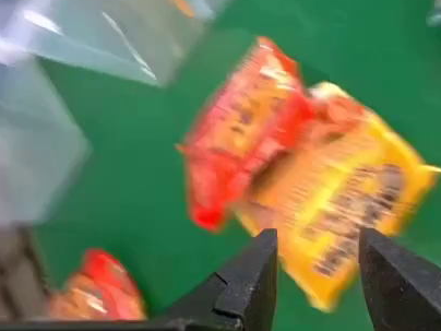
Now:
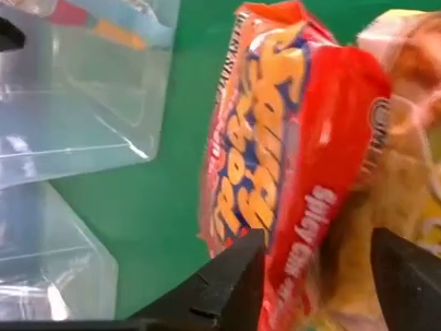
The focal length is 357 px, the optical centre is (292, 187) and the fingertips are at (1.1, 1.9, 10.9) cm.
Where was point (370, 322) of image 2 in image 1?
[271, 211]
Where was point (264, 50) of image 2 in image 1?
[272, 80]
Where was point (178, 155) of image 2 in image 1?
[185, 92]
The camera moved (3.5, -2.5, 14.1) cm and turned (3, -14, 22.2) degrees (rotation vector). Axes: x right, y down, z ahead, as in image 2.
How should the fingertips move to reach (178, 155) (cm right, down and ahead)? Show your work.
In image 1: (185, 92)
Lens distortion: small
Without the rotation = (185, 92) rotated by (-3, 14, -22.2) degrees = (251, 144)
Shift in x = 251 - 178 = 73 px
Pixels from centre = 251 - 292 = -41 px
Depth = (focal length × move right - pixels from centre × move ahead) / shift = (357 × 3.5 - (-41) × 14.1) / 73 = (1249.5 - (-578.1)) / 73 = 1827.6 / 73 = 25.0 cm
Right of the camera = (x - centre x) × depth / focal length = (178 - 292) × 25.0 / 357 = -8.0 cm
Down from the camera = (y - centre y) × depth / focal length = (155 - 187) × 25.0 / 357 = -2.2 cm
From the fingertips = (right, down, depth) - fingertips = (-8.0, -2.2, 25.0) - (1.1, 1.9, 10.9) = (-9.1, -4.1, 14.1) cm
Between the fingers? no
